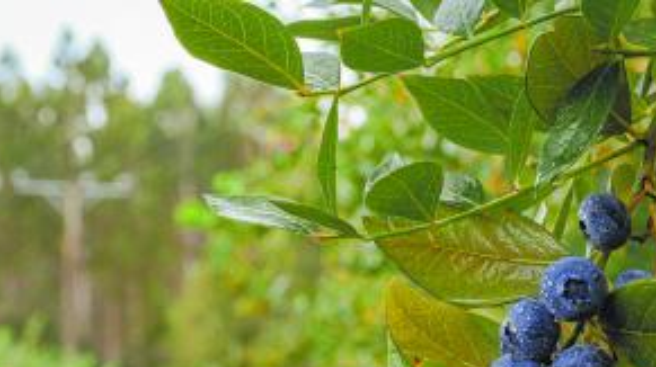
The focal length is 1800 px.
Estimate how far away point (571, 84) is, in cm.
42.5
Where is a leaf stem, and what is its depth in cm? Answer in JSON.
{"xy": [510, 197], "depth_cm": 42.9}
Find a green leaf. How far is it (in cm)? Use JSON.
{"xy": [474, 257], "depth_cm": 44.6}
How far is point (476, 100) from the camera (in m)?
0.45
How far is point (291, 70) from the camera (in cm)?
43.6
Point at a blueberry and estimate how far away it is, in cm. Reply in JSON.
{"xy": [573, 289], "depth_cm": 40.5}
